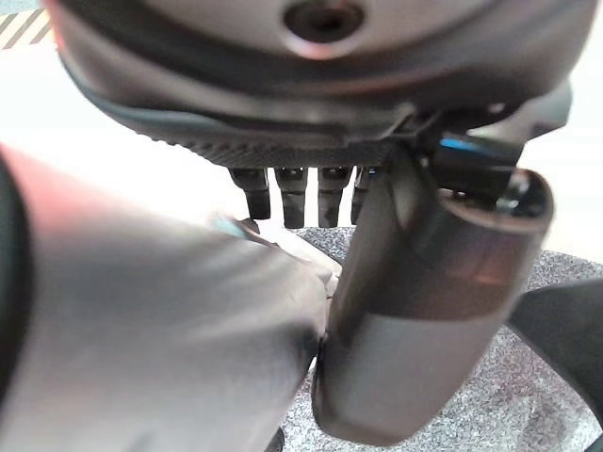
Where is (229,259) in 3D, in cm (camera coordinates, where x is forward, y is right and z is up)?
(7.4, -2.2, -0.4)

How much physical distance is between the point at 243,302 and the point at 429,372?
0.05 meters

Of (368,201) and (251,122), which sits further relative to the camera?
(368,201)

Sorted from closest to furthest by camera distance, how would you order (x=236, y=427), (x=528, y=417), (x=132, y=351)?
1. (x=132, y=351)
2. (x=236, y=427)
3. (x=528, y=417)

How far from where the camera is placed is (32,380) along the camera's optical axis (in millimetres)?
36

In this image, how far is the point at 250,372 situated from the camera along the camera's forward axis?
7.1cm

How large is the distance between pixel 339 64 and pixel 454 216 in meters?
0.04

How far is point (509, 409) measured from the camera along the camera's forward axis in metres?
0.49

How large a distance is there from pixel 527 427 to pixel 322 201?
596 mm

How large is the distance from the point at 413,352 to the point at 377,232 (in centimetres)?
3.3

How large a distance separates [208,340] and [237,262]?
0.072 ft

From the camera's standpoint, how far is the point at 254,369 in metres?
0.07

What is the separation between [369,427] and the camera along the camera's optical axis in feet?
0.31

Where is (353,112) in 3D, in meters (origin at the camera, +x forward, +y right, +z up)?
(0.053, 0.007, 0.024)

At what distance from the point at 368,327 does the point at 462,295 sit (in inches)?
0.99

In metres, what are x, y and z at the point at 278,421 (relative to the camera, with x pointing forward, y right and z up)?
(0.093, -0.012, -0.058)

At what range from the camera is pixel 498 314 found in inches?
2.61

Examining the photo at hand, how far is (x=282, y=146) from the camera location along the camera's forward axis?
0.06 m

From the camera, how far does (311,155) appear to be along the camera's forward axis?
0.236 feet

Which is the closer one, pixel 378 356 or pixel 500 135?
pixel 500 135

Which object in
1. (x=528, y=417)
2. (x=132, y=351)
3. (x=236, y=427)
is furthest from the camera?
(x=528, y=417)

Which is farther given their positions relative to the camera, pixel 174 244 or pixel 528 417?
pixel 528 417

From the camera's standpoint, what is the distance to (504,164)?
56 mm
